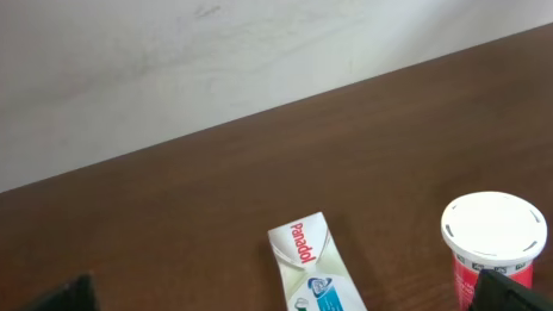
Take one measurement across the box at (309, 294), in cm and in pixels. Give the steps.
Actual span: about 4.8 cm
Endpoints: (286, 303), (350, 281)
Span in pixels = sqrt((350 - 286)^2 + (303 - 281)^2) = 68 px
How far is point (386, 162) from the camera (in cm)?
42.3
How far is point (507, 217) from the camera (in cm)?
14.5
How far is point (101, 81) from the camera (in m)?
0.583
